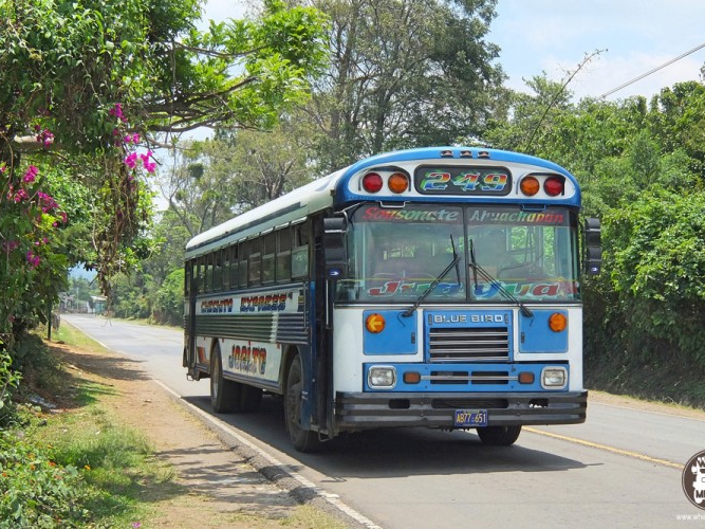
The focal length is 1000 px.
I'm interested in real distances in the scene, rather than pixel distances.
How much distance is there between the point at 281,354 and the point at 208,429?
3263 millimetres

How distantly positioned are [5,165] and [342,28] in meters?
35.5

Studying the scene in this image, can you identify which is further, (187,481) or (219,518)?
(187,481)

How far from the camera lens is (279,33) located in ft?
40.7

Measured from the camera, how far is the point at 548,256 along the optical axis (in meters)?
11.0

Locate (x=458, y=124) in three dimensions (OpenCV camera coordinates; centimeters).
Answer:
(468, -620, 4403)

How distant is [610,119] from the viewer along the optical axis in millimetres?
37106

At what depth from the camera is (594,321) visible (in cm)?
2662

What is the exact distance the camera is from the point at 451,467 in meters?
11.1

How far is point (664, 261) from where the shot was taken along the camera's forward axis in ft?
71.9

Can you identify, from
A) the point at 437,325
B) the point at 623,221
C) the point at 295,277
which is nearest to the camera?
the point at 437,325

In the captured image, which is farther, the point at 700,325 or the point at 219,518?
the point at 700,325

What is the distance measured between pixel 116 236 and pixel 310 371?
2.71m

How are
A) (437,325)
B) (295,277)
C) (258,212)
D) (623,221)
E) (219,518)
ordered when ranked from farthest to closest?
1. (623,221)
2. (258,212)
3. (295,277)
4. (437,325)
5. (219,518)

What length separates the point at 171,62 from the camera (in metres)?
11.6

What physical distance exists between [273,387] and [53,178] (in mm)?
8551

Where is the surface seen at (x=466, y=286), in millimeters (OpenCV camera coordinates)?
(1223, 232, 10654)

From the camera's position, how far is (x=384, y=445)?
42.7 ft

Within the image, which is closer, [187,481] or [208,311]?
[187,481]

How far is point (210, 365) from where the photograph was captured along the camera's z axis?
18.6 metres

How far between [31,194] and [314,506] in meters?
3.76

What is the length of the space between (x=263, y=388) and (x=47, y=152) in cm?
537

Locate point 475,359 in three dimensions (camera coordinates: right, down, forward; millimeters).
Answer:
(1301, 1003, 10552)
